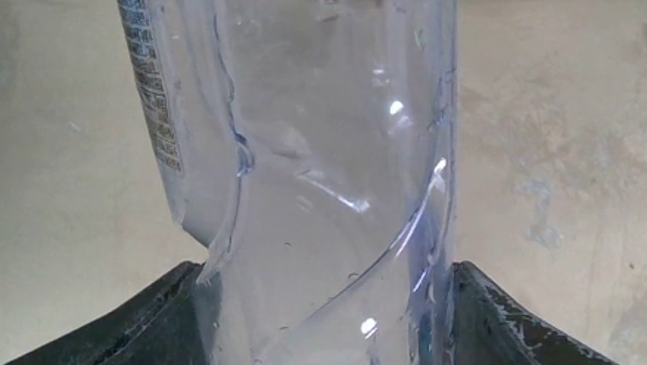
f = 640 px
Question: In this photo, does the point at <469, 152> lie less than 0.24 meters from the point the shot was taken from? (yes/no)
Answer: No.

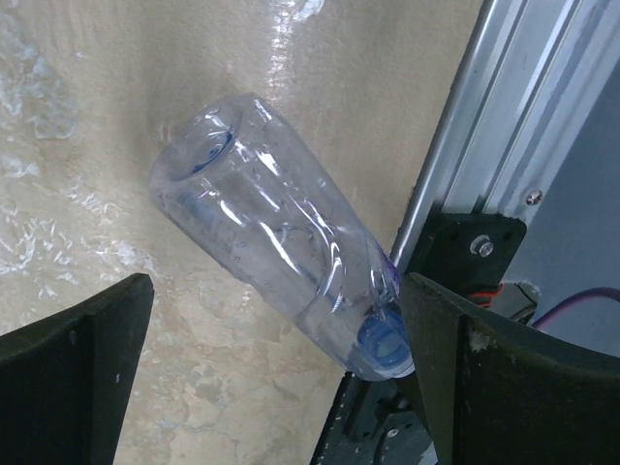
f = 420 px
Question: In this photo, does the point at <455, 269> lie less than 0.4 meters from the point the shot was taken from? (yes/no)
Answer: Yes.

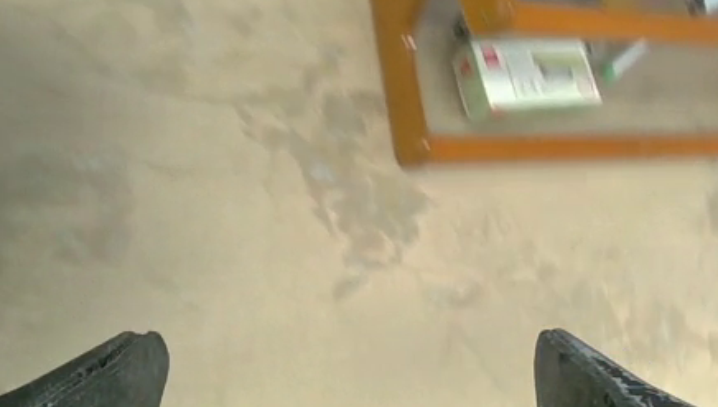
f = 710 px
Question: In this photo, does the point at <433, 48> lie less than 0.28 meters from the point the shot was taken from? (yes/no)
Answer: No.

